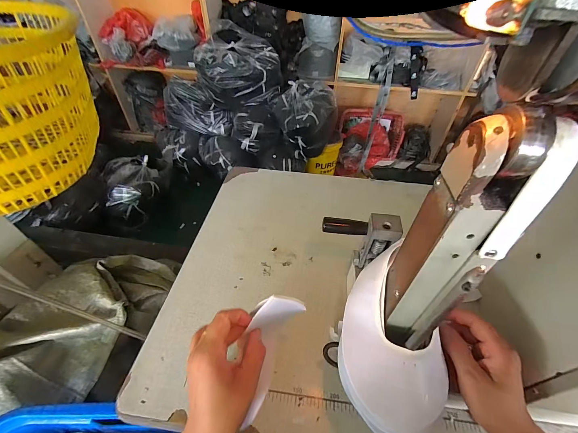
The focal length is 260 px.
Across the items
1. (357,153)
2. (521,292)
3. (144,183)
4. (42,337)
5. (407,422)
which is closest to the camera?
(407,422)

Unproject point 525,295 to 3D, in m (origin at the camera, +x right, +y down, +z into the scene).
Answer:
(0.274, 0.091, 0.305)

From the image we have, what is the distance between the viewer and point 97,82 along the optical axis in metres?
2.14

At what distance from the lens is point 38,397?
52.3 cm

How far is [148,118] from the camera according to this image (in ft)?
7.29

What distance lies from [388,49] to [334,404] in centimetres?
185.0

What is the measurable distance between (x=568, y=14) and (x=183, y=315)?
47.9 centimetres

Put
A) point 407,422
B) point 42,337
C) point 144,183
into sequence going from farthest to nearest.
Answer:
point 144,183 → point 42,337 → point 407,422

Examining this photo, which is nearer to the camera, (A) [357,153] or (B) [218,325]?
(B) [218,325]

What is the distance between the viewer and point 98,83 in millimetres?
2165

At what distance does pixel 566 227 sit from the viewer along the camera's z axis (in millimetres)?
267

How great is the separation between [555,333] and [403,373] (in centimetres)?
16.2

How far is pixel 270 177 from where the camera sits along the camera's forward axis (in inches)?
25.97

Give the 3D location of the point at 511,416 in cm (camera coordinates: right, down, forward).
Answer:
(21.2, 19.1, 25.0)

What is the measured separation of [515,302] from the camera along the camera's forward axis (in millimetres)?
318

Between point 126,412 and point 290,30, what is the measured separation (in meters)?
1.98

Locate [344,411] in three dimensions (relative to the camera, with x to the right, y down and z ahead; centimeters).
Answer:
(7.1, 24.8, 33.5)

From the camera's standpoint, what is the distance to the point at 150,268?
2.557ft

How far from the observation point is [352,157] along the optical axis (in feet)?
6.49

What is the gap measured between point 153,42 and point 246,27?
0.68m

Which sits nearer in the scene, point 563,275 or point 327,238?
point 563,275

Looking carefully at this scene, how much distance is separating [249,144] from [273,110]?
260mm

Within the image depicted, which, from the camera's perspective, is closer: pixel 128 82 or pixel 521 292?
pixel 521 292
